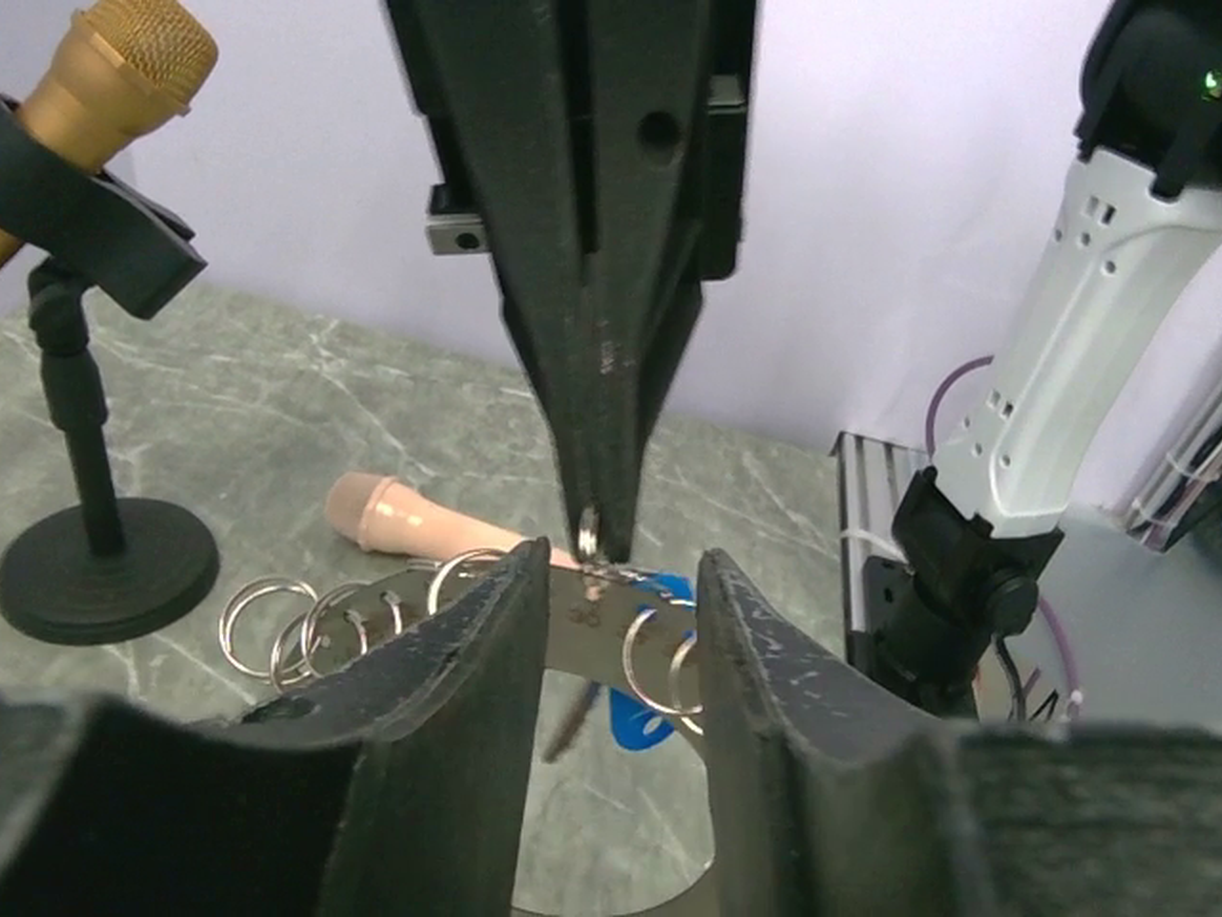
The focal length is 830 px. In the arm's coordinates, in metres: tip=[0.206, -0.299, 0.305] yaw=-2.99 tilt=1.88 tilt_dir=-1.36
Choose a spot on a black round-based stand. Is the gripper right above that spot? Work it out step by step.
Black round-based stand: at (77, 449)
Going straight down, the gripper lands at: (598, 676)
Gap right in the image ≈ -0.267 m
Gap up in the image ≈ 0.237 m
Image right, in the arm's axes = (cos(yaw), sin(yaw)) = (cos(-2.99), sin(-2.99)) = (-0.989, -0.151)
Image up, in the arm's axes = (-sin(yaw), cos(yaw)) = (0.151, -0.989)
Move = gap right × image right + gap up × image up = -0.267 × (-0.989, -0.151) + 0.237 × (0.151, -0.989) = (0.300, -0.194) m
New position = tip + move = (0.206, -0.299) + (0.300, -0.194) = (0.506, -0.493) m
Distance to move = √(0.300² + (-0.194)²) = 0.357 m
Lined up (within 0.02 m)? 0.357 ≥ 0.02, so no
